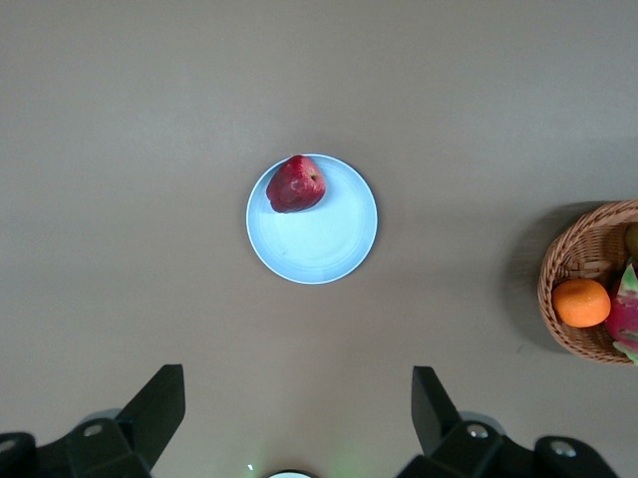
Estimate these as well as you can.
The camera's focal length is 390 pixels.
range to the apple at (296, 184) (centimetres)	51.9
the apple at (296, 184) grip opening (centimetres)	8.3
